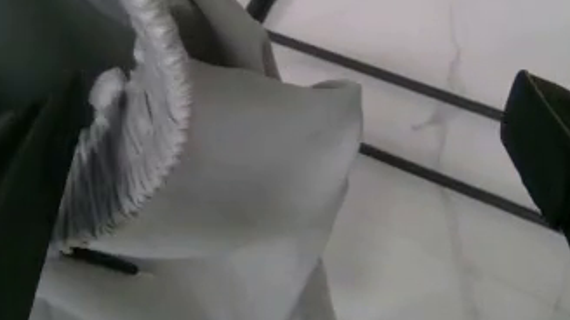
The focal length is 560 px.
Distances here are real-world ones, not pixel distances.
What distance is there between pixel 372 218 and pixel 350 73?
26.6cm

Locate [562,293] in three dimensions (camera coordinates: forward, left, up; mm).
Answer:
(870, -407, -194)

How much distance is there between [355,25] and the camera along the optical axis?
1071 millimetres

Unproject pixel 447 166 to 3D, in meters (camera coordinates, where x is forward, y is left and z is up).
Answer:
(0.953, -0.268, -0.008)

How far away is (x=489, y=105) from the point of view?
0.98 metres

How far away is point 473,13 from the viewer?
3.429ft

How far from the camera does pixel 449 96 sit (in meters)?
0.99

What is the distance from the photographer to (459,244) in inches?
35.95

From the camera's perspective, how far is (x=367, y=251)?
930 mm

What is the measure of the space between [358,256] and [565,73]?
0.48 metres

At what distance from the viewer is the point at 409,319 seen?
0.89 m

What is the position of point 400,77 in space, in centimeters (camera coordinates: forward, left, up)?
(101.7, -20.7, 15.1)

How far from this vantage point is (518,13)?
3.392 feet

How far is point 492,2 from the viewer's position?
3.441 feet
